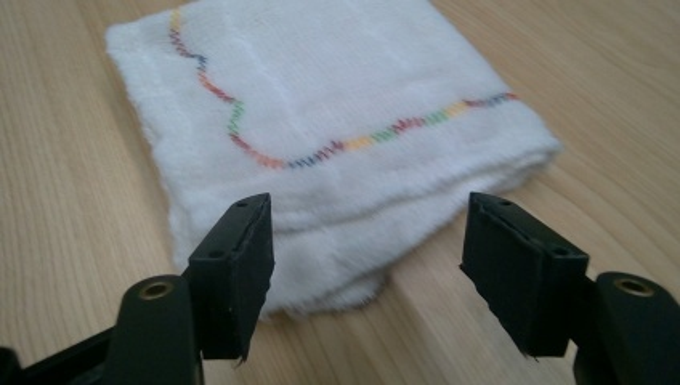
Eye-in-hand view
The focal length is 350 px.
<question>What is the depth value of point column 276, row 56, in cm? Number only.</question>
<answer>14.5</answer>
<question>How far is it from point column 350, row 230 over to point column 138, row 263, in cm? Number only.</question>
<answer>7.7</answer>
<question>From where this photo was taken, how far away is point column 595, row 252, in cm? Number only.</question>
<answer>14.1</answer>
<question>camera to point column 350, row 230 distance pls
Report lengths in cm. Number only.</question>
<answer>12.1</answer>
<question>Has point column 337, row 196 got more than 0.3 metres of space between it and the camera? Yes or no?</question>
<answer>no</answer>
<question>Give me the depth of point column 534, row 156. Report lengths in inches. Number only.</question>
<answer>5.4</answer>
